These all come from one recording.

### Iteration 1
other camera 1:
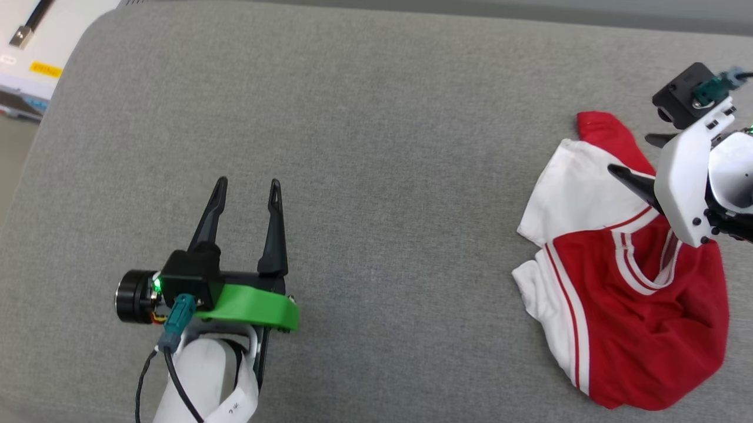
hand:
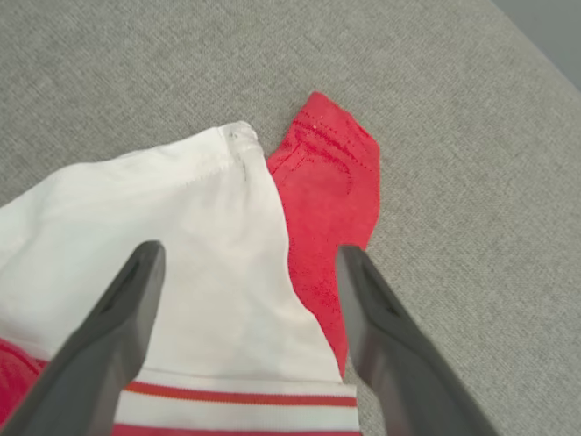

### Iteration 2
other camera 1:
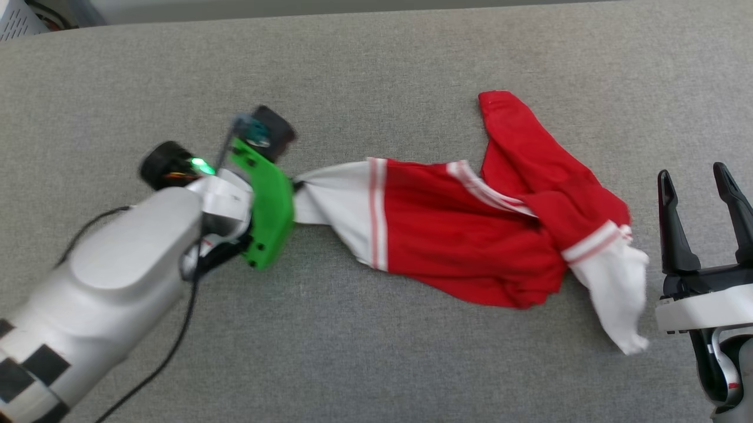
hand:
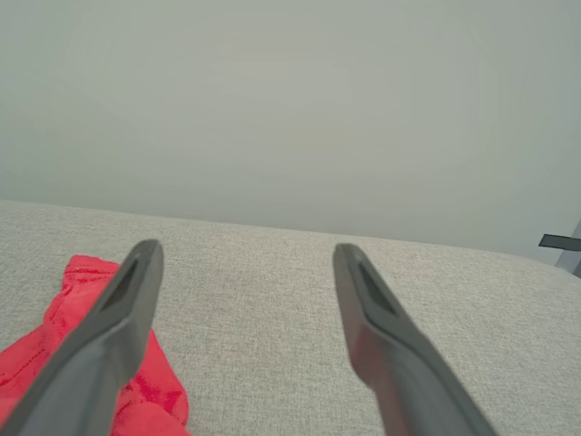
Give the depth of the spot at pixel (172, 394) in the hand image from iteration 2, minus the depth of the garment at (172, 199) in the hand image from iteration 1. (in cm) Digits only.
4.0
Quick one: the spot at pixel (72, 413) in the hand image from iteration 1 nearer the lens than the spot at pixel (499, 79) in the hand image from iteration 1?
Yes.
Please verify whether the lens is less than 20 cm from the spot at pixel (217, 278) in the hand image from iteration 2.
No.
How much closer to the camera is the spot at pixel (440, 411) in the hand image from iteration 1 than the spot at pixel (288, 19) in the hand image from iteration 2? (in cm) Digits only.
41.5
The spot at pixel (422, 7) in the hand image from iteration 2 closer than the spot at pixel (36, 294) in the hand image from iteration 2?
No.
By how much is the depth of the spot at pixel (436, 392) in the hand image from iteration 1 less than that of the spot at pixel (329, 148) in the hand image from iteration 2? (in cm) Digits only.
48.8
